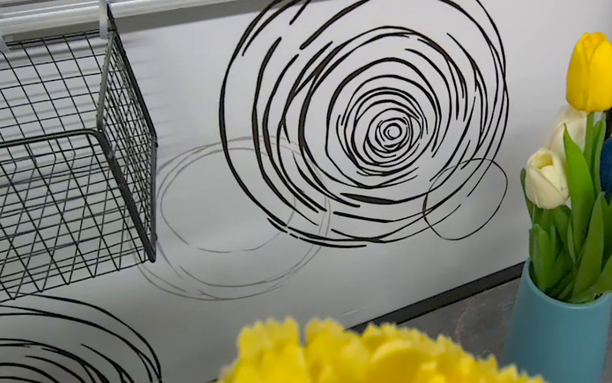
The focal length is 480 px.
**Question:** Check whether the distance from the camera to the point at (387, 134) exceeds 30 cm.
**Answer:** Yes.

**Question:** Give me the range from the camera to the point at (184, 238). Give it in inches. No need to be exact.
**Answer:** 22

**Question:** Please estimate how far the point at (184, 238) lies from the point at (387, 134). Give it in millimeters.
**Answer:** 237

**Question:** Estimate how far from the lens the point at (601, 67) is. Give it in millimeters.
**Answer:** 252

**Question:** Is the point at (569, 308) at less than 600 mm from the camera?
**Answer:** Yes.

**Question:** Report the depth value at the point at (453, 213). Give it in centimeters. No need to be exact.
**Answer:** 61

